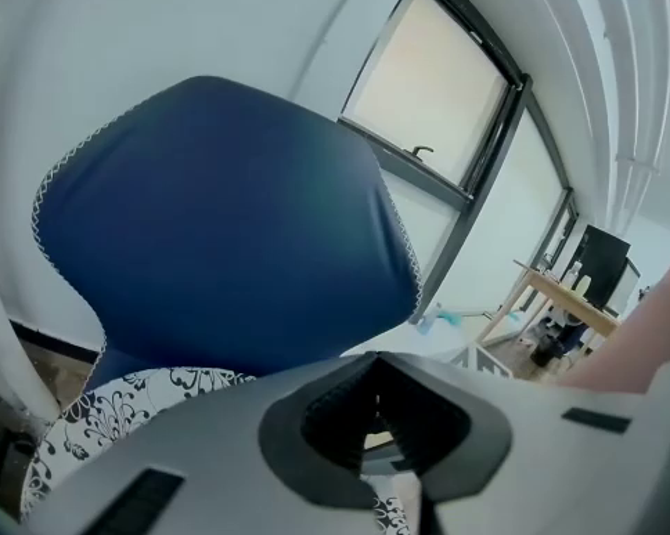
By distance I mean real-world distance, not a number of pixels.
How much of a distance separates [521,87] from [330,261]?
4.629 ft

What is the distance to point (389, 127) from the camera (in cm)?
71.2

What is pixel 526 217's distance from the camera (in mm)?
1277

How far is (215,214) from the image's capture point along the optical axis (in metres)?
0.21

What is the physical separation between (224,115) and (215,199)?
0.330 ft

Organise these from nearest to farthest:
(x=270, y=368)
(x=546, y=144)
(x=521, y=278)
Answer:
(x=270, y=368), (x=546, y=144), (x=521, y=278)

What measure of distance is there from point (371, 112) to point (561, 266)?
3.46m

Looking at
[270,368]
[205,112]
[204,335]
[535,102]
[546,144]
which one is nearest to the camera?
[205,112]

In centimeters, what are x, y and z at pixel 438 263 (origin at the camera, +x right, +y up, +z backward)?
(59.4, 1.7, -111.3)

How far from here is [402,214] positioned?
2.942ft

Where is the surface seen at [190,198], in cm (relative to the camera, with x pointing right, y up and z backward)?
(-15.2, 6.8, -19.4)

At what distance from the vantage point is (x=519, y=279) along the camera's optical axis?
180.8 cm

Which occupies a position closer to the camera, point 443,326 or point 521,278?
point 443,326

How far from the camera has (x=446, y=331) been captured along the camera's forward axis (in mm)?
1337

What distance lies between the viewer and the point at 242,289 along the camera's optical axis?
24.0cm

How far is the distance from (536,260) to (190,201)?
113.07 inches

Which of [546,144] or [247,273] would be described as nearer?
[247,273]

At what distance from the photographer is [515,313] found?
87.29 inches

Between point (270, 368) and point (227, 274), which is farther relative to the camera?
point (270, 368)

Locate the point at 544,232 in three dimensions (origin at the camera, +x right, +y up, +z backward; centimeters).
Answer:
(223.3, 33.0, -154.6)

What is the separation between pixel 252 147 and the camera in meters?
0.21

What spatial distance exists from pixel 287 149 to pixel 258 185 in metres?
0.05

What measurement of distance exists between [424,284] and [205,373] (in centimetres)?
118.3
